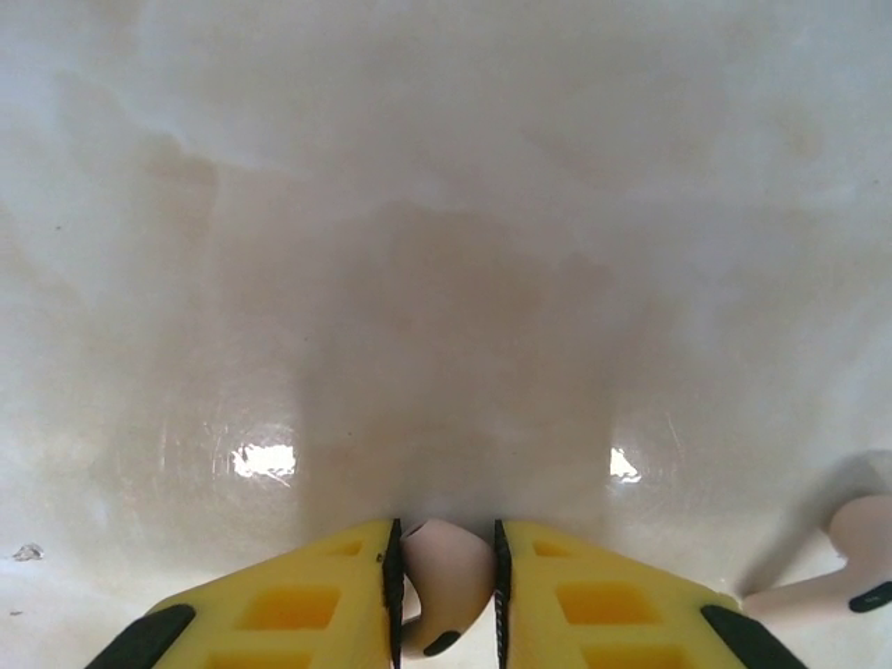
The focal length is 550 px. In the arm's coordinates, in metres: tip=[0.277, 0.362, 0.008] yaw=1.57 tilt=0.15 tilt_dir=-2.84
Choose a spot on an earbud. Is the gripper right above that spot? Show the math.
Earbud: at (446, 569)
Going straight down, the gripper lands at: (449, 547)
Gap right in the picture: about -0.001 m
Gap up in the picture: about 0.001 m
Picture right, in the arm's axes = (cos(yaw), sin(yaw)) = (cos(1.57), sin(1.57)) = (0.001, 1.000)
Picture up, in the arm's axes = (-sin(yaw), cos(yaw)) = (-1.000, 0.001)
Move = gap right * picture right + gap up * picture up = -0.001 * (0.001, 1.000) + 0.001 * (-1.000, 0.001) = (-0.001, -0.001) m
Goal = tip + move = (0.277, 0.362) + (-0.001, -0.001) = (0.276, 0.361) m
Distance to move = sqrt((-0.001)^2 + (-0.001)^2) = 0.001 m
Lined up (within 0.02 m)? 0.001 < 0.02, so yes
